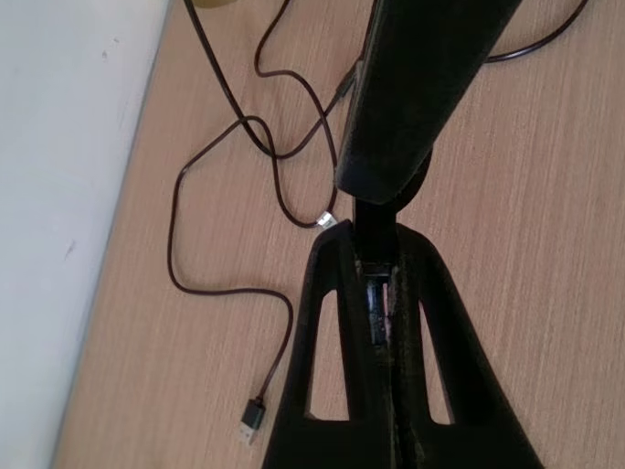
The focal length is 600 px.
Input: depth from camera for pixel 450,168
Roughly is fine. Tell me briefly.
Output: The range from the camera to pixel 450,168 is 38 cm.
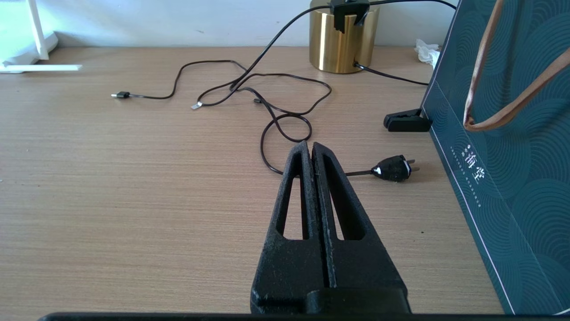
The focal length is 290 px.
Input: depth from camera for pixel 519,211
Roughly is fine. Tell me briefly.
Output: The range from the camera to pixel 519,211 is 24 cm.
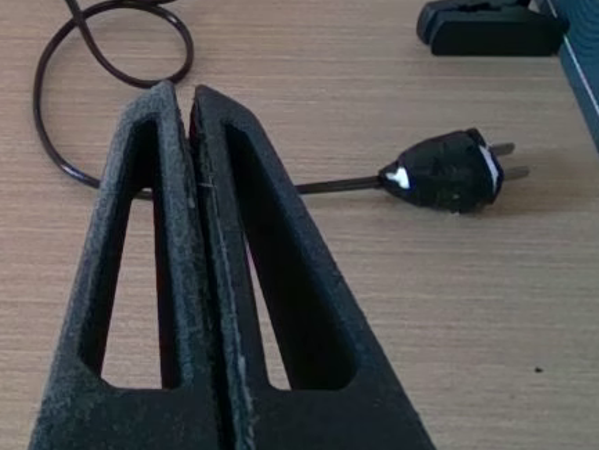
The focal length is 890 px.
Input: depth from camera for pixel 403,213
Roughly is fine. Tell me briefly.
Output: The range from the camera to pixel 403,213 is 37 cm.
